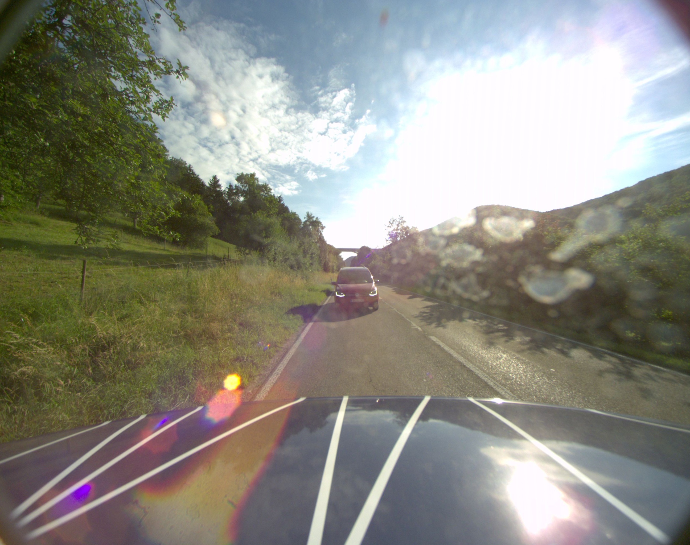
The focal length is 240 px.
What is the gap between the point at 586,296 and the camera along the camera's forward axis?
7.85 m

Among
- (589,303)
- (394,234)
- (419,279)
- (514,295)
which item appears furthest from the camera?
(394,234)

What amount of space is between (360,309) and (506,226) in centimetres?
962

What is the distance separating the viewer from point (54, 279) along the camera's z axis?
887 centimetres

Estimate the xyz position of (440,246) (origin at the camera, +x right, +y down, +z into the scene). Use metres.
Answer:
(8.50, -2.59, 21.88)

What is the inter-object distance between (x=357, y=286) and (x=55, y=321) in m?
8.10

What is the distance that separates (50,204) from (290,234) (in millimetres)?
25588

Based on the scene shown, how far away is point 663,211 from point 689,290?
2.14 meters

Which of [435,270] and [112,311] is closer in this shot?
[112,311]

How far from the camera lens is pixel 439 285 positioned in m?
22.4

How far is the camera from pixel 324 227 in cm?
5569

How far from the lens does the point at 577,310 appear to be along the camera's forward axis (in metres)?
9.03

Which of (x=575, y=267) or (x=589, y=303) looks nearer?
(x=589, y=303)

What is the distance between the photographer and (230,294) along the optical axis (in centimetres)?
920

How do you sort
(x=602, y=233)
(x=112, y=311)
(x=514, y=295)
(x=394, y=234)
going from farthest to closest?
(x=394, y=234) > (x=514, y=295) > (x=602, y=233) > (x=112, y=311)

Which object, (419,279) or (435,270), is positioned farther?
(419,279)

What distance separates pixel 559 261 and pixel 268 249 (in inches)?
705

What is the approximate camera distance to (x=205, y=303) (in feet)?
24.1

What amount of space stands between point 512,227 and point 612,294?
470cm

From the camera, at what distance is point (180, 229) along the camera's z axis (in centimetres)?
3453

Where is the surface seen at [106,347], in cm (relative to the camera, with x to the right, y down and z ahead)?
(-370, 111, 373)

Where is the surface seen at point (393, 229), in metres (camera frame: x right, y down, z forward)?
(9.50, -9.19, 48.91)

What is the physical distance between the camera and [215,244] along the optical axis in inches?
2084
